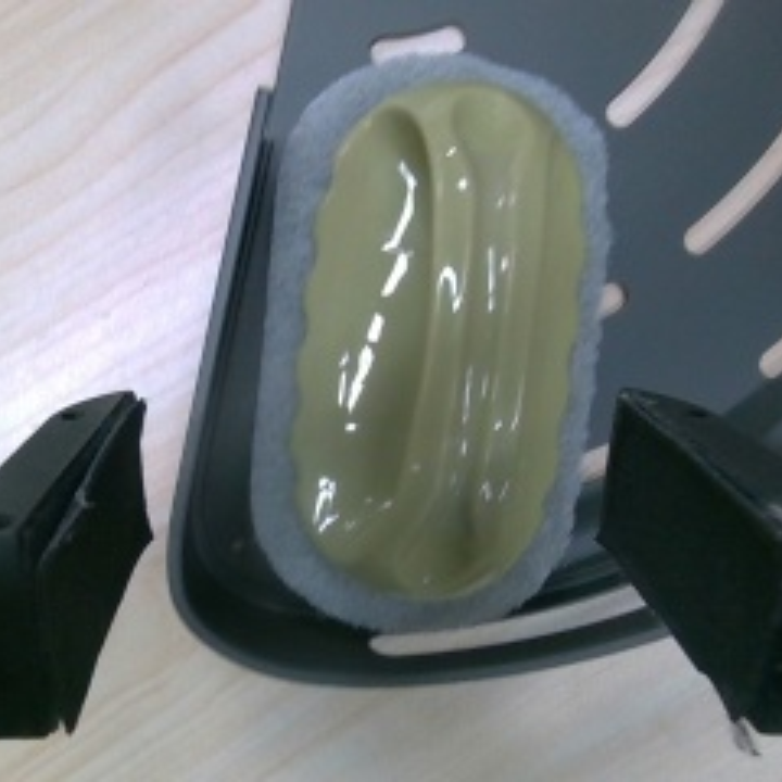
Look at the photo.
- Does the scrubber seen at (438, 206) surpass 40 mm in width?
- Yes
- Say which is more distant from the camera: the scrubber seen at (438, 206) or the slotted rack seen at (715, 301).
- The slotted rack
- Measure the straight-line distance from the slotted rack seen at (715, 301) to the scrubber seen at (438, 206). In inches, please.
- 3.9 in
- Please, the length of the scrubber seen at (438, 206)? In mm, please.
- 135 mm
